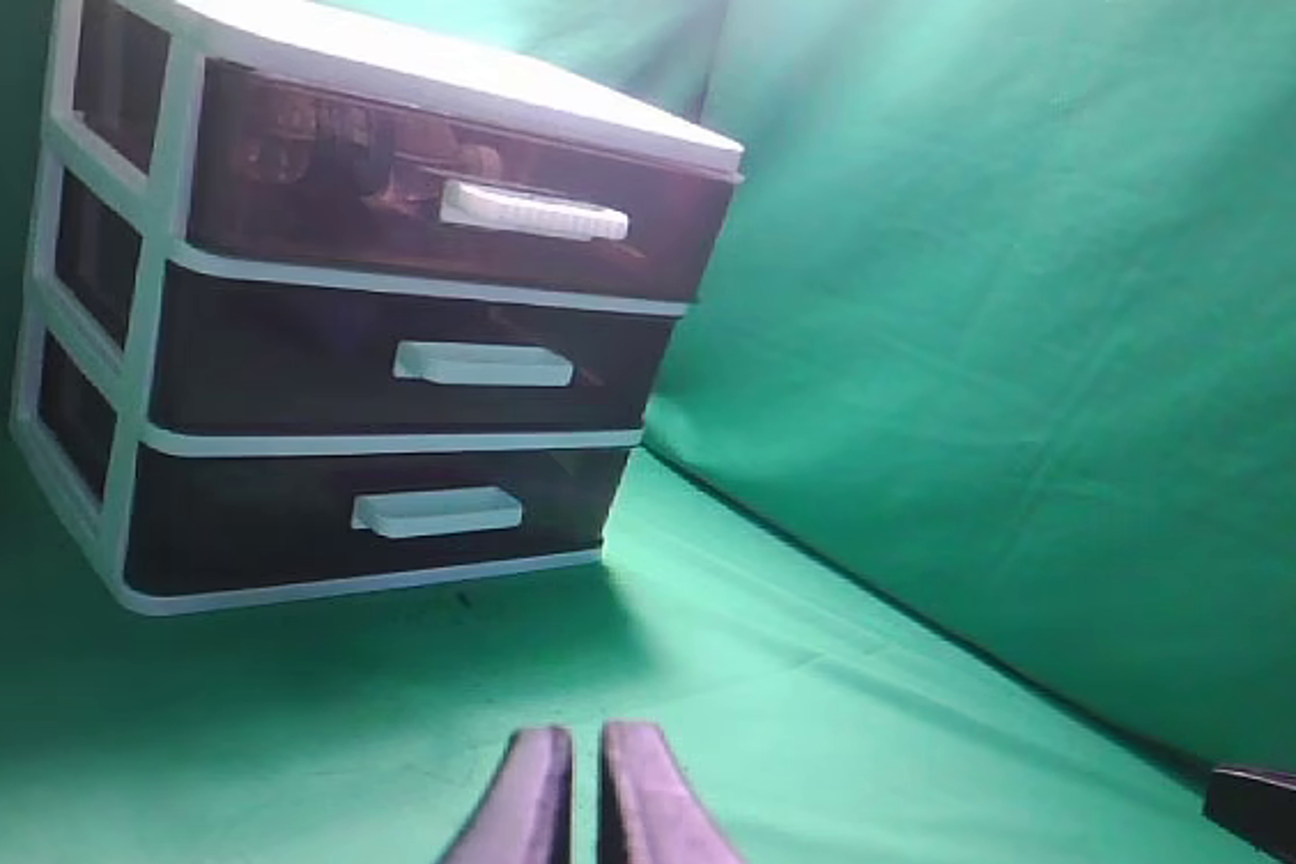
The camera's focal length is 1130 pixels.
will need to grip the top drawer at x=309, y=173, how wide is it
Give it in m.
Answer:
Approx. 0.07 metres.
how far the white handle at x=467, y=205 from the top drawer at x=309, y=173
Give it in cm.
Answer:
Approx. 8 centimetres.
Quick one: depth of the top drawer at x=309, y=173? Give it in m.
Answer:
Approx. 0.51 metres.
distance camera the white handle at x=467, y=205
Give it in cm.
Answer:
Approx. 55 centimetres.
